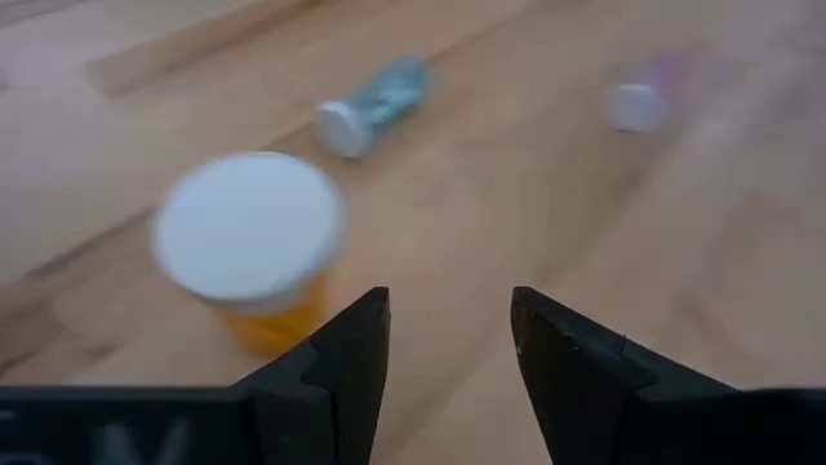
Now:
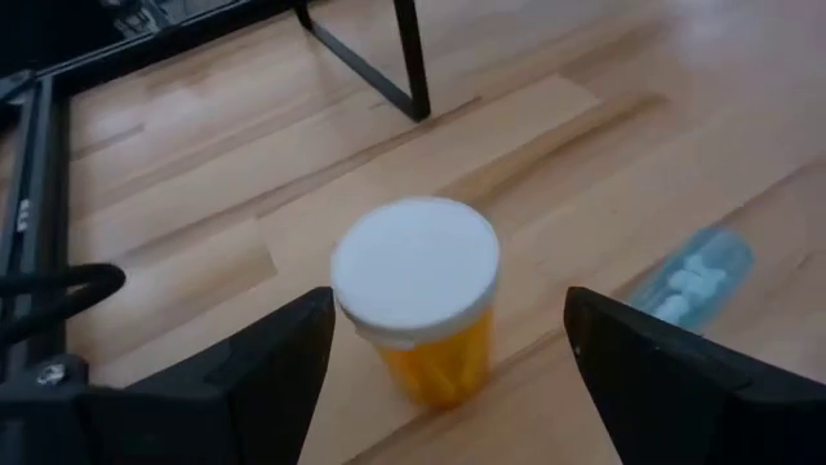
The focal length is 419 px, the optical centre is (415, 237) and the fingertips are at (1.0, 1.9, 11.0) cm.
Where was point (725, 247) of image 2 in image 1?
[416, 67]
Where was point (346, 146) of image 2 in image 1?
out of view
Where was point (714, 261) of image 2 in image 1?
[411, 81]
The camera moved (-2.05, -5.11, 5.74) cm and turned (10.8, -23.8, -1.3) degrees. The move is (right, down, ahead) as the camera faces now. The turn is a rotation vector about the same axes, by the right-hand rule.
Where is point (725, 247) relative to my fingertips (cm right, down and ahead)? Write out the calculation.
Match in image 1: (416, 67)
Lens distortion: small
With the camera's turn undone = (416, 67) rotated by (-10.8, 23.8, 1.3) degrees = (599, 145)
Parallax in x = 599 − 725 = -126 px
Pixels from centre = 599 − 415 = 184 px
Depth = (focal length × move right − pixels from centre × move ahead) ÷ parallax = (419 × (-2.05) − 184 × 5.74) ÷ (-126) = (-858.95 − 1056.16) ÷ (-126) = -1915.11 ÷ (-126) = 15.2 cm
Right of the camera ≈ 11.4 cm
Down from the camera ≈ 0.4 cm
From the fingertips = (right, down, depth) − fingertips = (11.4, 0.4, 15.2) − (1.0, 1.9, 11.0) = (10.4, -1.5, 4.2) cm
Between the fingers? no
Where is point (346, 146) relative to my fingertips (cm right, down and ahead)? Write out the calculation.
Match in image 1: out of view, so can't triangulate
Depth ≈ 25.7 cm
Right of the camera = (x − centre x) × depth ÷ focal length = (346 − 415) × 25.7 ÷ 419 = -4.2 cm
Down from the camera = (y − centre y) × depth ÷ focal length = (146 − 237) × 25.7 ÷ 419 = -5.6 cm
From the fingertips = (right, down, depth) − fingertips = (-4.2, -5.6, 25.7) − (1.0, 1.9, 11.0) = (-5.2, -7.5, 14.7) cm
Between the fingers? no
